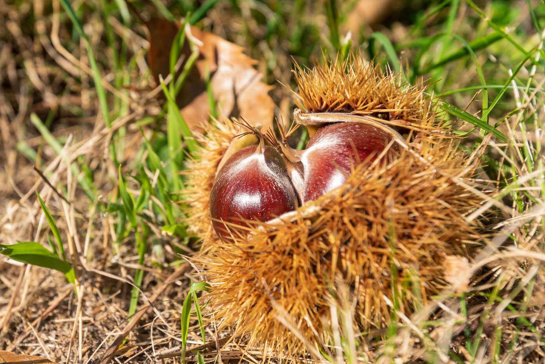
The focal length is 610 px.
how far away is the brown dead leaf located at (x=222, y=72) from the spiny husk located at (x=341, y=225)
(in meters) Round it. -> About 0.11 m.
Need depth of the spiny husk located at (x=341, y=225) from the camera. (in meters) Round it. -> About 0.14 m.
How far is the brown dead leaf located at (x=222, y=72) from me, looking through this camera, in meters? Round it. -> About 0.24 m.
Any idea how wide the spiny husk located at (x=341, y=225) is, in meters? Round it. -> About 0.07 m.
